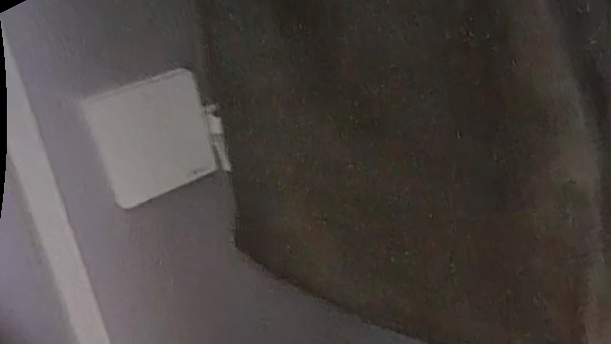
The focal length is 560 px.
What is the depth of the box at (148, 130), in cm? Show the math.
Endpoints: (133, 82), (169, 191)
Actual size ≈ 9.0 cm
Apparent size = √((169 − 133)² + (191 − 82)²) = 115 px
Depth = focal length × actual size / apparent size = 560 × 9.0 / 115 = 43.8 cm
